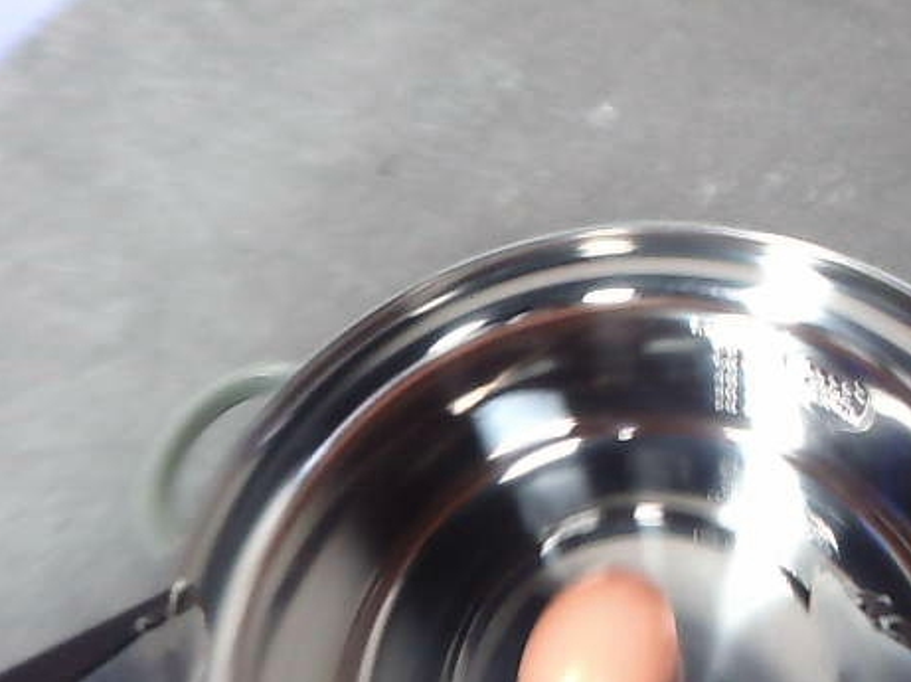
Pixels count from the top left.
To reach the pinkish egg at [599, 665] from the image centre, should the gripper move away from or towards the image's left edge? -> away from
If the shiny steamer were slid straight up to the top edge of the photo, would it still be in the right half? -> yes
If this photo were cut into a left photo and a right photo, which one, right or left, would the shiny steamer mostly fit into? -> right
